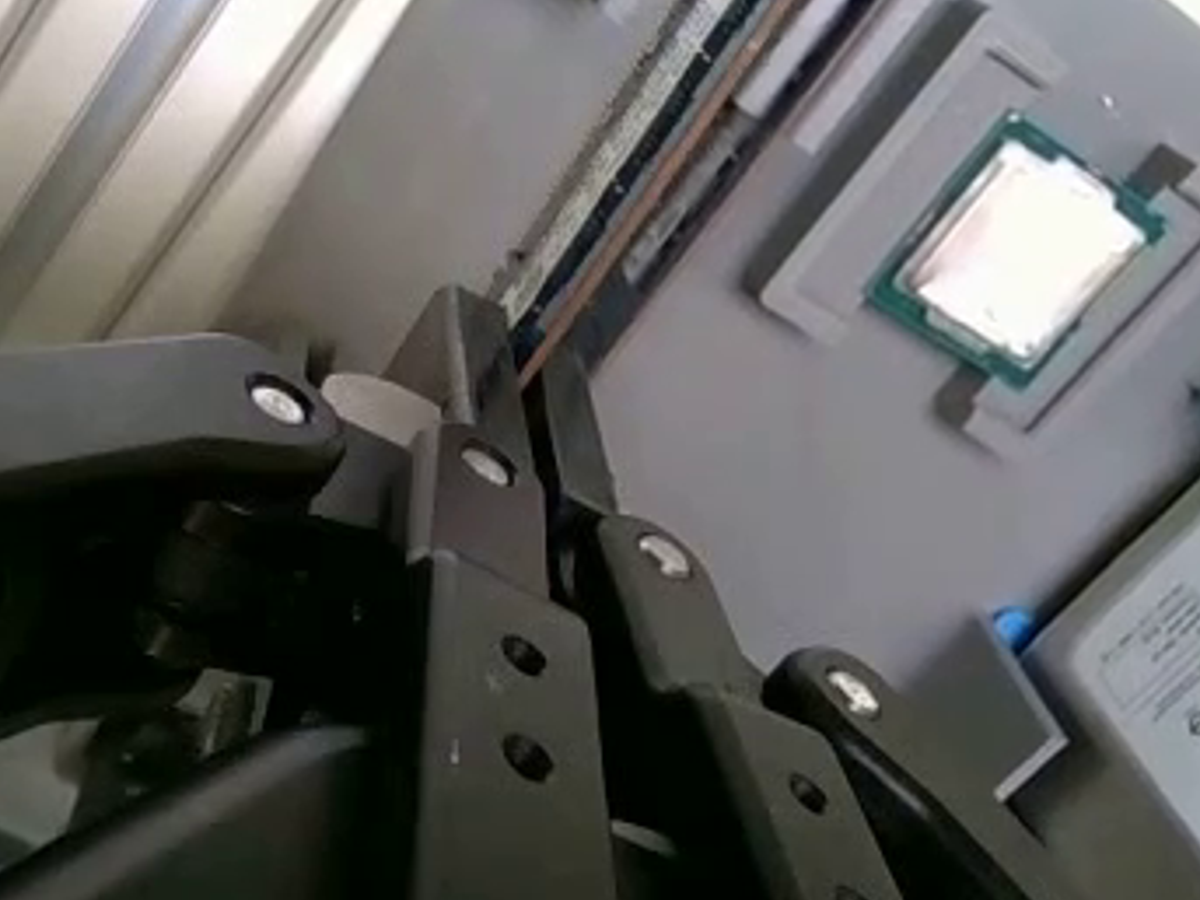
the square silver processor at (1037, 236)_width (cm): 3
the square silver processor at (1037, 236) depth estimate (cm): 23
